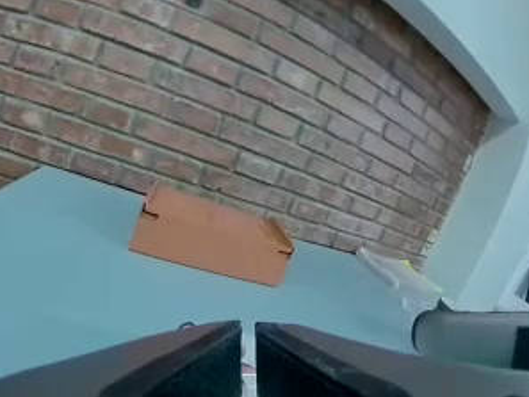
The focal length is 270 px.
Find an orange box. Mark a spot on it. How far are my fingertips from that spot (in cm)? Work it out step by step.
Where the fingertips would meet: at (265, 318), depth ~ 11.0 cm
Orange box: at (180, 226), depth ~ 36.3 cm
Forward = object depth - fingertip depth = 36.3 - 11.0 = 25.3 cm
Right of the fingertips ~ -10.0 cm
Down from the fingertips ~ -0.9 cm
Distance = sqrt(forward**2 + right**2 + down**2) = sqrt(25.3**2 + (-10.0)**2 + (-0.9)**2) = 27.2 cm
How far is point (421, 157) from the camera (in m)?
0.755
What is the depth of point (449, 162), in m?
0.797
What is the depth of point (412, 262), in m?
0.889
